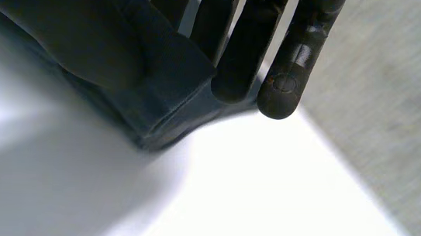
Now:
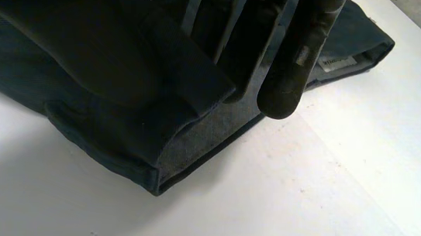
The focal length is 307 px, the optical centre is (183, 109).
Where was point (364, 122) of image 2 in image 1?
out of view
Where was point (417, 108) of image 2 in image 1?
[280, 221]
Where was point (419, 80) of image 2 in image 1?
[288, 176]
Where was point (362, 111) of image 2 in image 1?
out of view
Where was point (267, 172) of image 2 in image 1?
out of view
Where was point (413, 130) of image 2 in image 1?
out of view
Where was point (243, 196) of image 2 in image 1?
out of view
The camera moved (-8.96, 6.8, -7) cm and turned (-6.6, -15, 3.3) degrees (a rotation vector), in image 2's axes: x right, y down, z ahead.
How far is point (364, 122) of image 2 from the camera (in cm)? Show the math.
Same point in image 1: out of view, so can't triangulate
Depth ~ 26.2 cm
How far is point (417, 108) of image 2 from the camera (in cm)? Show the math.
Same point in image 1: (280, 221)
Lens distortion: small
Corrected for the turn = (280, 221) rotated by (6.6, 15, -3.3) degrees = (379, 185)
Disparity in y = 185 - 108 = 77 px
Pixels from centre = 185 - 109 = 76 px
Depth = (focal length * move down - pixels from centre * move ahead) / disparity = (307 * 6.8 - 76 * (-7)) / 77 = (2087.6 - (-532)) / 77 = 2619.6 / 77 = 34.0 cm
